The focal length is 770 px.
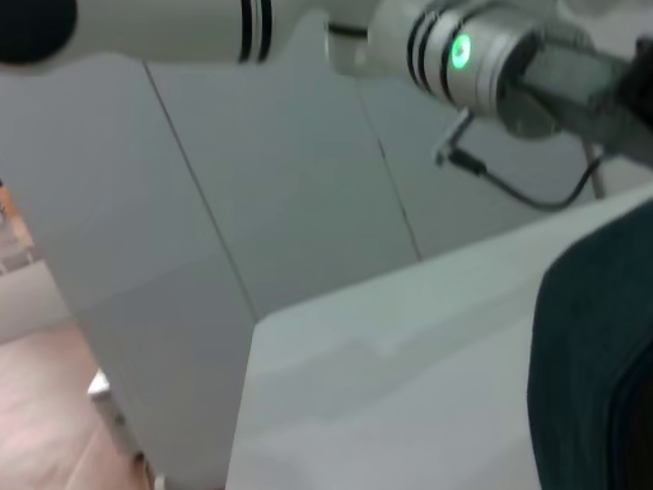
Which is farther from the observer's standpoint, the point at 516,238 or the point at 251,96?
the point at 251,96

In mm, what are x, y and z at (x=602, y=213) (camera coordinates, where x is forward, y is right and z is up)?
(754, 274, 32)

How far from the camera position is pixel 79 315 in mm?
1601

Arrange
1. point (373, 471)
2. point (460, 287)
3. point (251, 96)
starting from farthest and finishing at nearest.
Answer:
point (251, 96)
point (460, 287)
point (373, 471)

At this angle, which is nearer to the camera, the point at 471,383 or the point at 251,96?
the point at 471,383

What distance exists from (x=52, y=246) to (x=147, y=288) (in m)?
0.196

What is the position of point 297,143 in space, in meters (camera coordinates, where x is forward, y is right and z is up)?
(1.371, -0.052, 0.181)

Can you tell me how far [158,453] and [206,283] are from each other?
1.491ft

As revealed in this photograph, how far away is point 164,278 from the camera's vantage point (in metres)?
1.534

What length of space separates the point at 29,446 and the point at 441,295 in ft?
6.691

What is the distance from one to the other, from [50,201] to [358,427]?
1128 millimetres

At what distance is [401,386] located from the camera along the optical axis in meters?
0.561

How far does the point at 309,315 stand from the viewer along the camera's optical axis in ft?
2.417

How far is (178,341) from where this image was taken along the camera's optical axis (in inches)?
62.90

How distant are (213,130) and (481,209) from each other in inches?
19.78

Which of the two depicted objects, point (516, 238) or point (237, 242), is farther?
point (237, 242)

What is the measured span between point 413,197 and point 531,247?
67.3 cm

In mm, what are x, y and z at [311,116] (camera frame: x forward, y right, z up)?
(1346, -27, 225)

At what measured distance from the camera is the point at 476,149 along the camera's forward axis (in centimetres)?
133.2

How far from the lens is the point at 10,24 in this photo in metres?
0.372

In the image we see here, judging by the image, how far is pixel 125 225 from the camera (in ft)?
4.900

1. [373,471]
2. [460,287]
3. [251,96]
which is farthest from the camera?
[251,96]

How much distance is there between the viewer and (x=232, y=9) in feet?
1.357
